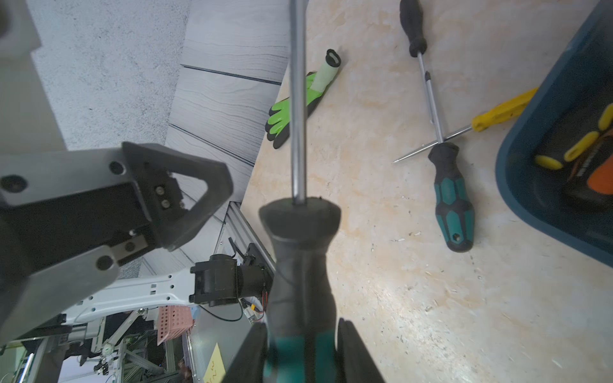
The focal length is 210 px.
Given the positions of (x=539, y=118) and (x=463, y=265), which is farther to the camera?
(x=463, y=265)

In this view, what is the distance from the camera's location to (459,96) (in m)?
0.248

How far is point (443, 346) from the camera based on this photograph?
225mm

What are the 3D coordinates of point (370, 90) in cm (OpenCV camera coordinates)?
(10.9, -16.9, 34.4)

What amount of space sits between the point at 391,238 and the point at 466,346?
12.2cm

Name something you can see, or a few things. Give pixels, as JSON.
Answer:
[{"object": "black-and-teal screwdriver", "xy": [298, 265]}]

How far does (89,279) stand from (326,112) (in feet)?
1.303

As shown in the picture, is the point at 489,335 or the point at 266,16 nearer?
the point at 489,335

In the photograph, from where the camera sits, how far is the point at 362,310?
0.987 ft

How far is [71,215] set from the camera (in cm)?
10.3

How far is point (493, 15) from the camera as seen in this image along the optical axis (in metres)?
0.234

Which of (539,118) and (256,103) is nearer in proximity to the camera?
(539,118)

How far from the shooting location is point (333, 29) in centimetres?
43.1

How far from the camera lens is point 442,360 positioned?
0.225 m

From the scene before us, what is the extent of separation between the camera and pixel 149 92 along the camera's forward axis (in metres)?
0.621

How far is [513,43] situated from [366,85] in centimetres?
17.5

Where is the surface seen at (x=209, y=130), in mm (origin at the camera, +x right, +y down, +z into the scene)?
(-265, -193, 611)

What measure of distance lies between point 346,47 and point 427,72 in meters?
0.188
